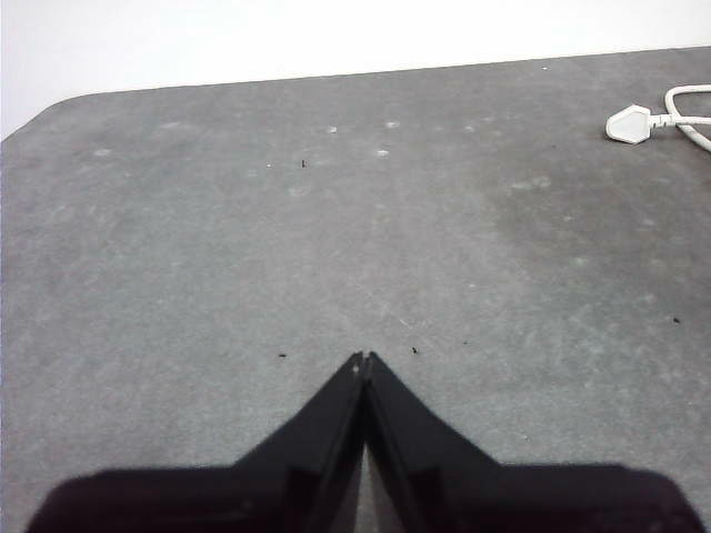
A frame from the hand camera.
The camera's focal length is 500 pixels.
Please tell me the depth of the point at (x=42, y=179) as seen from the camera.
I'd say 0.471 m.
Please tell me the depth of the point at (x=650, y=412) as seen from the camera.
I'd say 0.234 m.
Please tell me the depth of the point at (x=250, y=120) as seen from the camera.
I'd say 0.566 m.
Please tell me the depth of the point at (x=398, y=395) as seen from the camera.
I'd say 0.104 m.
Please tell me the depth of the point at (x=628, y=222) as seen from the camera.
I'd say 0.360 m.
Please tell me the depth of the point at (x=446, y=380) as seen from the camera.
I'd say 0.255 m.
